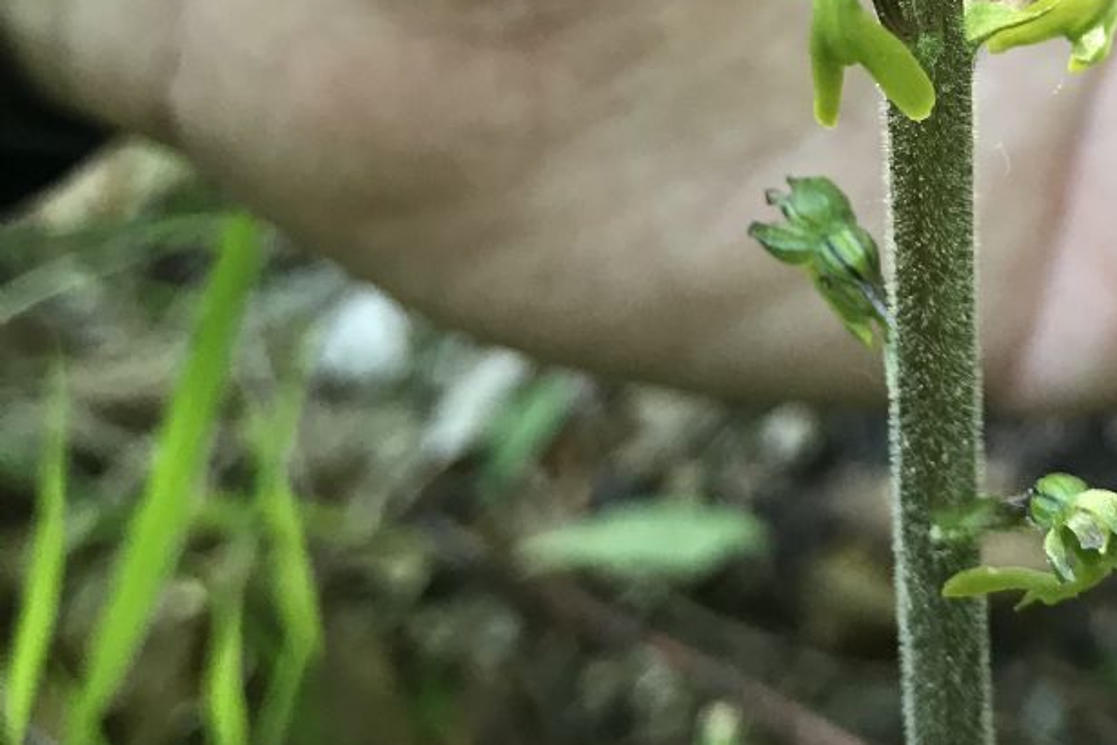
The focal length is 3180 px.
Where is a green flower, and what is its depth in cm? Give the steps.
Location: (829, 255)
Opposite edges: (787, 188), (883, 340)
Apparent size = √((883 − 787)² + (340 − 188)²) = 180 px
True size ≈ 1.5 cm
Distance = focal length × true size ÷ apparent size = 3180 × 1.5 ÷ 180 = 26.5 cm
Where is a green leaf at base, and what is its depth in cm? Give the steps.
Location: (651, 542)
Opposite edges: (523, 549), (767, 531)
Apparent size = √((767 − 523)² + (549 − 531)²) = 245 px
True size ≈ 3.3 cm
Distance = focal length × true size ÷ apparent size = 3180 × 3.3 ÷ 245 = 42.8 cm
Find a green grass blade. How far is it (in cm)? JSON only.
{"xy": [169, 484], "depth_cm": 35.6}
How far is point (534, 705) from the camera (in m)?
0.425
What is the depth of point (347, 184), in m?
0.398
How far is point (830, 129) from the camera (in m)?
0.412
